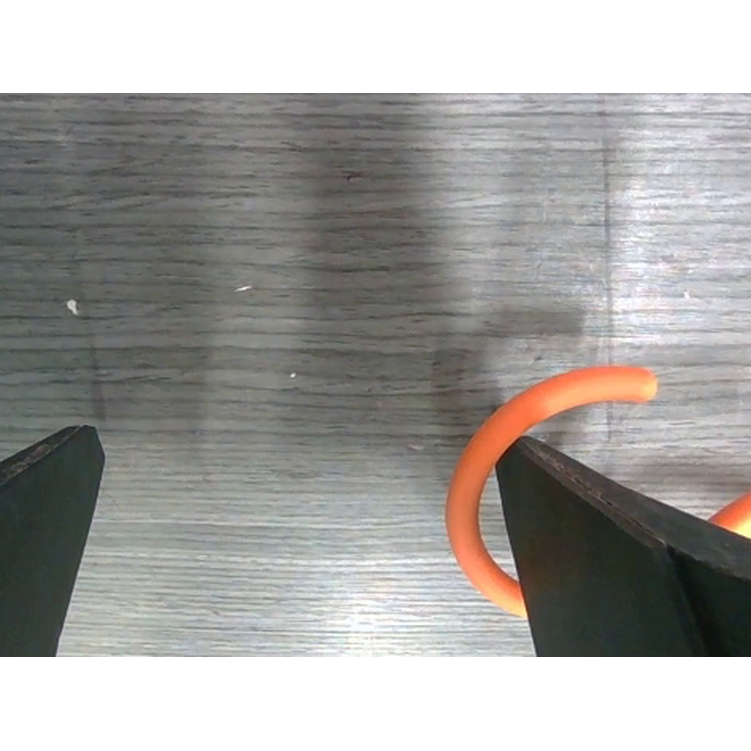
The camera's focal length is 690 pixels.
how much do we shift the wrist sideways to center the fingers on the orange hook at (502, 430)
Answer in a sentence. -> Laterally, the orange hook at (502, 430) lies away from the gripper tips by 4.3 cm right.
